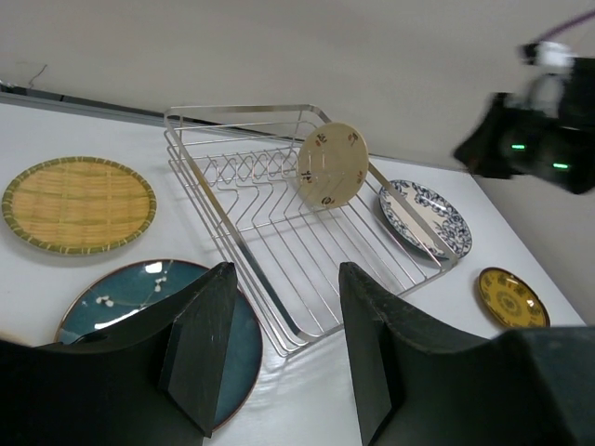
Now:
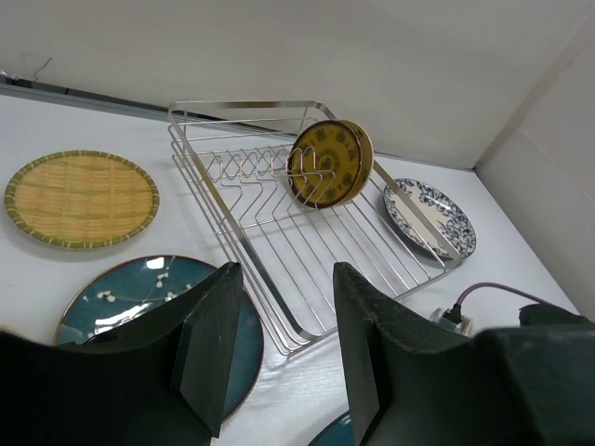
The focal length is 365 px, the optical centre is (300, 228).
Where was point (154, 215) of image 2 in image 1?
[152, 219]
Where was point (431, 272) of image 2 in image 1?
[428, 272]
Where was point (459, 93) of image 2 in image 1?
[452, 94]
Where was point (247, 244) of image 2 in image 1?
[244, 247]
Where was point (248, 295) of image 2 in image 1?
[246, 298]
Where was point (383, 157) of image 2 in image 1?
[377, 159]
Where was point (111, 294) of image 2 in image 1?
[109, 298]
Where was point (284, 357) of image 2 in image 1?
[282, 358]
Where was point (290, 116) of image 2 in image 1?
[285, 120]
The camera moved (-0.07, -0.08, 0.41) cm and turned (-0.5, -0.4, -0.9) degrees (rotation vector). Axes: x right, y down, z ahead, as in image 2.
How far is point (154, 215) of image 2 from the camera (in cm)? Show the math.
Match in image 1: (152, 219)
Lens distortion: small
With the camera's turn undone = (152, 219) rotated by (0.5, 0.4, 0.9) degrees = (155, 214)
Parallax in x = 155 − 154 = 1 px, too small to triangulate
Depth by eye ≈ 50.8 cm
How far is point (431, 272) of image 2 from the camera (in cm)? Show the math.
Match in image 1: (428, 272)
Lens distortion: small
With the camera's turn undone = (428, 272) rotated by (0.5, 0.4, 0.9) degrees = (430, 271)
Parallax in x = 430 − 431 = -1 px, too small to triangulate
Depth by eye ≈ 66.0 cm
